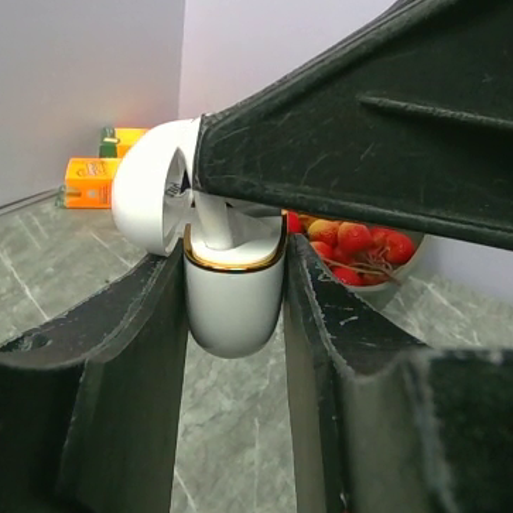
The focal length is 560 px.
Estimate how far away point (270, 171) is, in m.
0.11
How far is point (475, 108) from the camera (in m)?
0.11
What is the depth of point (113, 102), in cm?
85.8
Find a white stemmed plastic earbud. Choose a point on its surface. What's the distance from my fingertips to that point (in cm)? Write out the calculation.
Where the fingertips would meet: pixel (240, 244), depth ≈ 14.9 cm
White stemmed plastic earbud: pixel (233, 252), depth ≈ 11.7 cm
Forward = object depth - fingertip depth = 11.7 - 14.9 = -3.2 cm
Right of the fingertips ≈ 0.0 cm
Down from the fingertips ≈ -0.2 cm
Distance = sqrt(forward^2 + right^2 + down^2) = sqrt((-3.2)^2 + 0.0^2 + (-0.2)^2) = 3.2 cm
